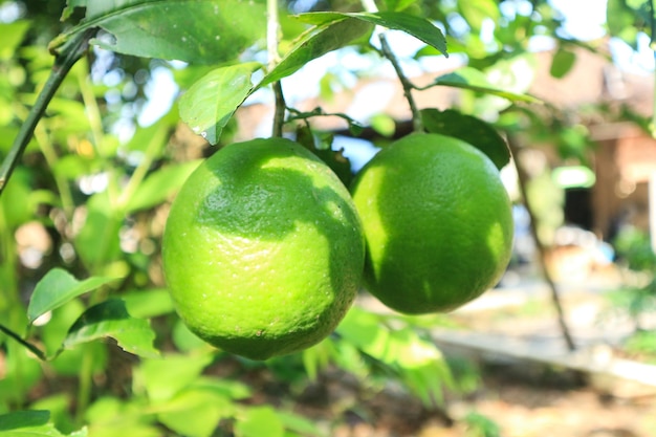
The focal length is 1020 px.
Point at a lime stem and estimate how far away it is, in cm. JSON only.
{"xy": [403, 83], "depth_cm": 34.2}
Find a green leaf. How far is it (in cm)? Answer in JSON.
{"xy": [389, 22], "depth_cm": 27.0}
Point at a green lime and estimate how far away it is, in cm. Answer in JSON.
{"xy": [263, 249], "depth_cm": 29.5}
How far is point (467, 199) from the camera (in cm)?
33.8
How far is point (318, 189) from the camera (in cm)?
30.5
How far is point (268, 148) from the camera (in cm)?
31.2
